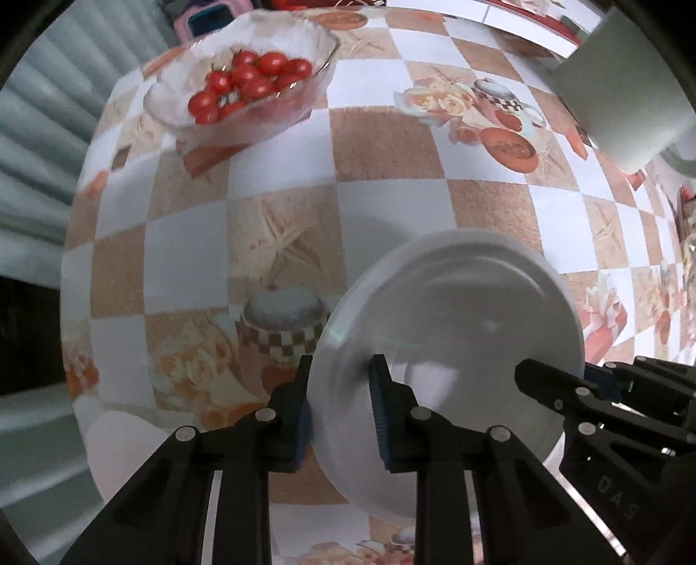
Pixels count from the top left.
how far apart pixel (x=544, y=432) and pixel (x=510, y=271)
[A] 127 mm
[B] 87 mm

B

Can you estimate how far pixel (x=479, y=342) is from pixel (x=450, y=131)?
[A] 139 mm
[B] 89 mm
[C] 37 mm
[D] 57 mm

A

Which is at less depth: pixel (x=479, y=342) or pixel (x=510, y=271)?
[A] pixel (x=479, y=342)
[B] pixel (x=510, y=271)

B

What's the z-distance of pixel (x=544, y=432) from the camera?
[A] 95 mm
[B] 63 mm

A

